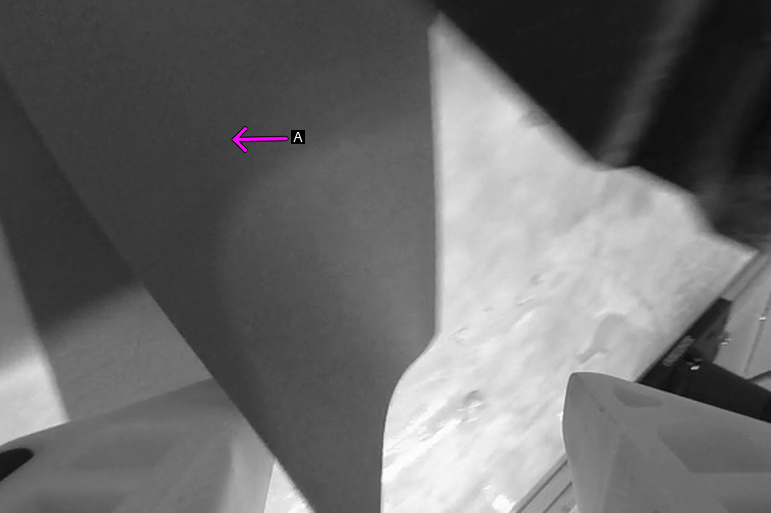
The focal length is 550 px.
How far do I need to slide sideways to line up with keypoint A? 3.7 cm to the left
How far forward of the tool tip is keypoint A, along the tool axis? 3.2 cm
